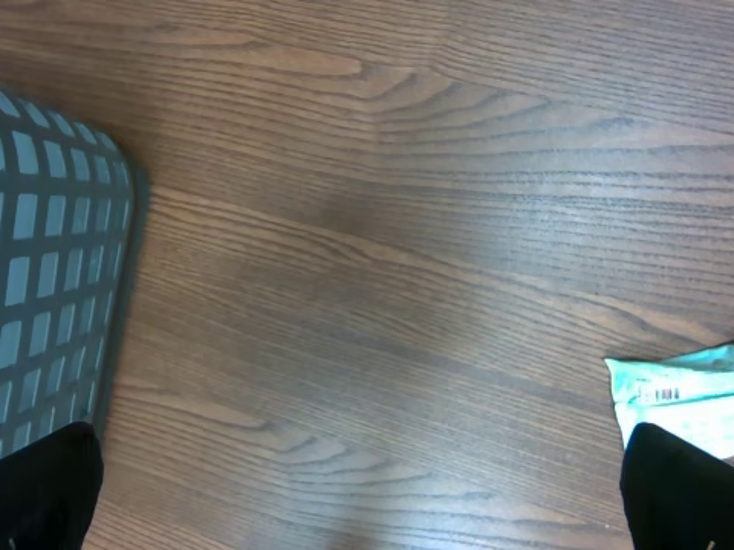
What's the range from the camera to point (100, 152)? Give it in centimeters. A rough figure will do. 32 centimeters
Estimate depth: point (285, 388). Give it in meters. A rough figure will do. 0.39 meters
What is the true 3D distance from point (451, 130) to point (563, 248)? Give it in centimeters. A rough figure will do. 11 centimeters
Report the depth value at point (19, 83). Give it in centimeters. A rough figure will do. 40 centimeters
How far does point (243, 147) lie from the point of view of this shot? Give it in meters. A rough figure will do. 0.38 meters
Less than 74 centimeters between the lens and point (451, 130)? Yes
